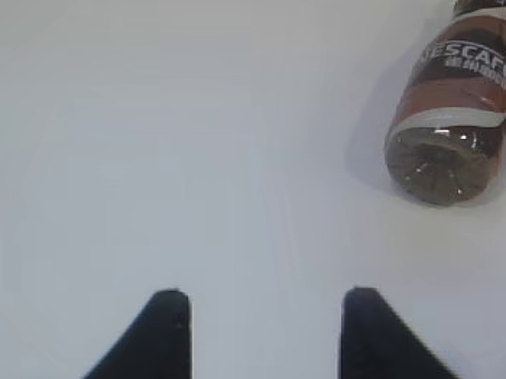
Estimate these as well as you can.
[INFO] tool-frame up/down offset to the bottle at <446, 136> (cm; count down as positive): 4.5
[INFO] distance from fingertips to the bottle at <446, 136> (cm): 25.0
